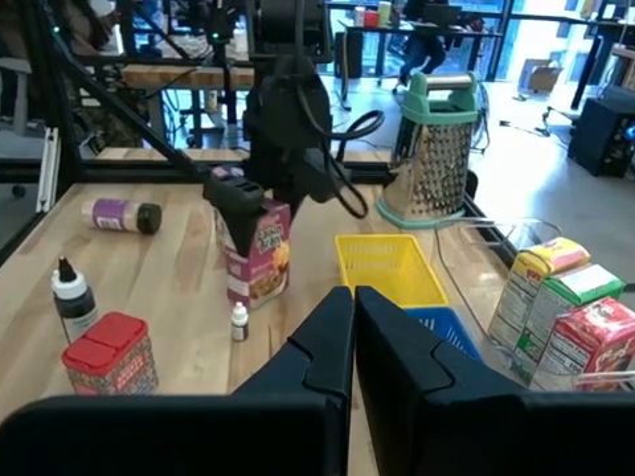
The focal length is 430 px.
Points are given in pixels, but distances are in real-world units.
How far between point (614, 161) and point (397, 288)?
3.261 m

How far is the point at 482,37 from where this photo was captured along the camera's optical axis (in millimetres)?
4153

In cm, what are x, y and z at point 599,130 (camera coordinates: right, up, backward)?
(203.8, 77.7, -306.0)

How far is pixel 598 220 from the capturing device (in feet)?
8.400

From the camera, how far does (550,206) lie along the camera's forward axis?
268.3 cm

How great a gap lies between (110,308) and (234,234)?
0.192m

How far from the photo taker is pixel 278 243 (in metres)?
0.516

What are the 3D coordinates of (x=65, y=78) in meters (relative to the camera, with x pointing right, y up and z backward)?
(-0.440, 0.278, -0.747)

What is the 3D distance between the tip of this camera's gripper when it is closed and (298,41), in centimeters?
35.0

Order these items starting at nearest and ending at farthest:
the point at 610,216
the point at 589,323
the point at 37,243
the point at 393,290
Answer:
1. the point at 589,323
2. the point at 393,290
3. the point at 37,243
4. the point at 610,216

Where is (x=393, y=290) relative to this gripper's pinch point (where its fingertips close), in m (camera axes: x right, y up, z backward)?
(0.092, -0.053, -0.477)

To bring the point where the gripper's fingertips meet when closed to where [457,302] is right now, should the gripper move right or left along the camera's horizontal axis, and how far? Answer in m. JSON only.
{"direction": "right", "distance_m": 0.176}

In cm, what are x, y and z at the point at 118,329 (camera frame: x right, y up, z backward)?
(-17.8, -8.2, -38.5)

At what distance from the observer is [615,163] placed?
3067 mm

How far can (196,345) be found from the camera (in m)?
0.480

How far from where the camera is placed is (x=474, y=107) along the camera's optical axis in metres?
0.675

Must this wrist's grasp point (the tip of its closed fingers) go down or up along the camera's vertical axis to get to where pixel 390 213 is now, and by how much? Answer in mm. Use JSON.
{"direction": "up", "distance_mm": 61}

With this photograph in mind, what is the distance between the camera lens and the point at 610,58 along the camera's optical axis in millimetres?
3527

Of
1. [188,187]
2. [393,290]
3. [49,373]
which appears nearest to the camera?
[49,373]

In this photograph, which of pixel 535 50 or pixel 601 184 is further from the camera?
pixel 535 50

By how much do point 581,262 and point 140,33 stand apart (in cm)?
188.2

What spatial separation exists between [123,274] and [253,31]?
366 millimetres

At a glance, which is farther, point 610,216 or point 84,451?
point 610,216

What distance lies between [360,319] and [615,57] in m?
4.420

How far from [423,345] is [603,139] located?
3.643 metres

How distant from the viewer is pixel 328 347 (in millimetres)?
72

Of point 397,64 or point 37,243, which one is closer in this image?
point 37,243
